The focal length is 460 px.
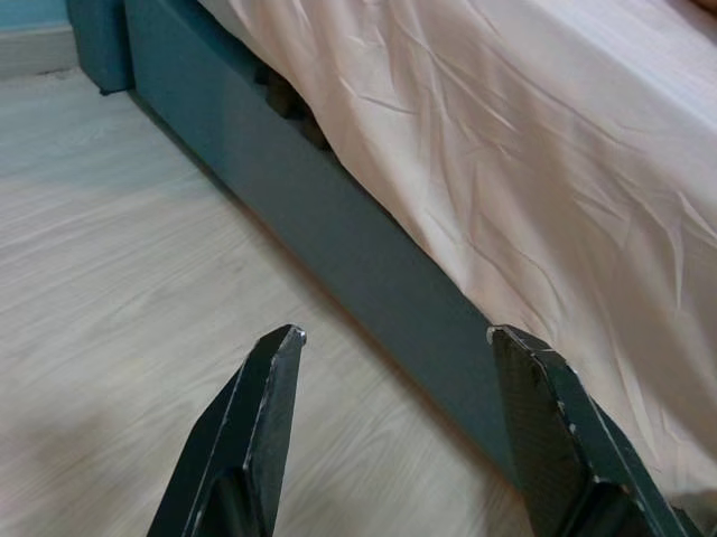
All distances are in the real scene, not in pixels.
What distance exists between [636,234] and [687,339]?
86mm

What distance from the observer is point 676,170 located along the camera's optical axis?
11.40 inches

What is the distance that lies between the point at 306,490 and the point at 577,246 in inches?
14.78

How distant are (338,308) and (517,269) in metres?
0.32

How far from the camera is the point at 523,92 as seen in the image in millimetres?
322

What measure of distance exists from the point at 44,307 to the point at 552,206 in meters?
0.55

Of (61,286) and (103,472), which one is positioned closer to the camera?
(103,472)

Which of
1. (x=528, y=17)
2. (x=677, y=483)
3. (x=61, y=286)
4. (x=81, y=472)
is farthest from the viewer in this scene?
(x=61, y=286)

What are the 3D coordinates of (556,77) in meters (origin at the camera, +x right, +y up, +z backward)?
(0.130, 0.127, -0.309)

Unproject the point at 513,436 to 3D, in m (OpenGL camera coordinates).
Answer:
(0.030, -0.034, -0.092)

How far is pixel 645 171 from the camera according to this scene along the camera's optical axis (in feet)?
0.98

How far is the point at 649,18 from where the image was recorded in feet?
1.06

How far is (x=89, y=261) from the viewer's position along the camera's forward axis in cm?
57.0

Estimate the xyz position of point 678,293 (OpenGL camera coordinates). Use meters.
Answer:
(0.219, -0.019, -0.317)

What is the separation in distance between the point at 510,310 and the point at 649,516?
1.147ft

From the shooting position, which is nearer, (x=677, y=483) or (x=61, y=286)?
(x=677, y=483)

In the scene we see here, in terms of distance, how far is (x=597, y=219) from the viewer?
12.96 inches

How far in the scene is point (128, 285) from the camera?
0.57 m

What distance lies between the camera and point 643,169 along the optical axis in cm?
29.9

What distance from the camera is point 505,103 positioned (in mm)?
333

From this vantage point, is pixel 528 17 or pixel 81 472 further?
pixel 81 472

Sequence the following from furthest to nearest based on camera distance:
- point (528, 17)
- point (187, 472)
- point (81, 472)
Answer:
point (81, 472) → point (528, 17) → point (187, 472)

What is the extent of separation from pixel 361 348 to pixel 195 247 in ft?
0.87
